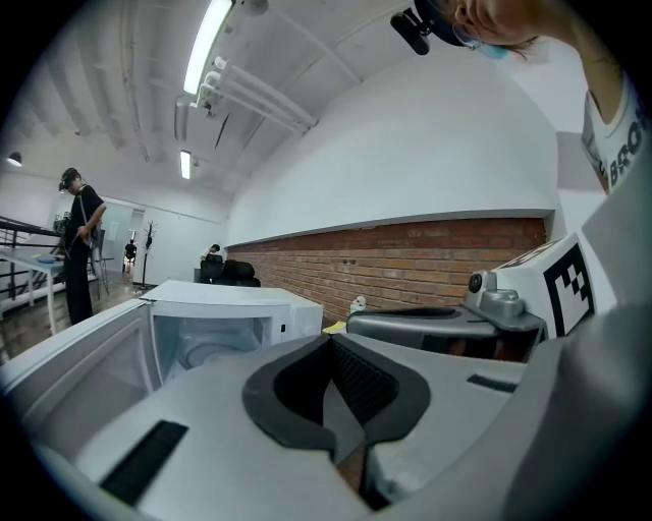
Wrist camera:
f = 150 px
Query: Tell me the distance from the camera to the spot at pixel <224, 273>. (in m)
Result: About 1.31 m
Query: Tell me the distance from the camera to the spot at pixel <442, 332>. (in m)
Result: About 0.08 m
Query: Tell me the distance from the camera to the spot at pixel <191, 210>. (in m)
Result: About 3.43 m
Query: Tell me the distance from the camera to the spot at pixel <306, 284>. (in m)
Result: About 1.37 m
